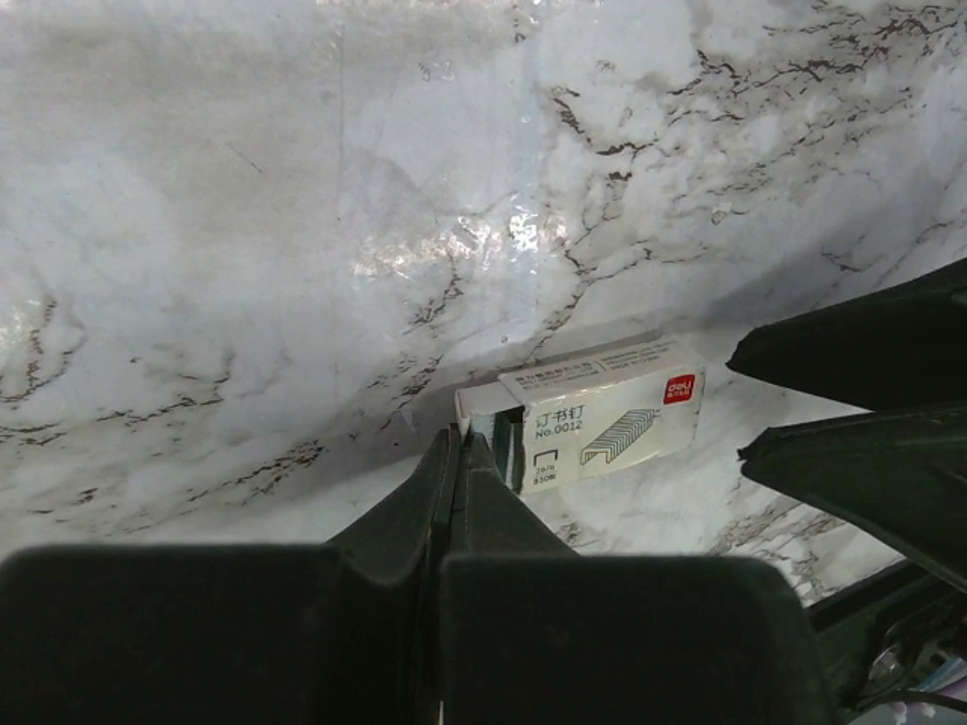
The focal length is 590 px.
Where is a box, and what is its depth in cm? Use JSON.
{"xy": [602, 411], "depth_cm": 15.1}
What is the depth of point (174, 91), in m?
0.100
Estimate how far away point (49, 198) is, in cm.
9.9
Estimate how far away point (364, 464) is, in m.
0.150
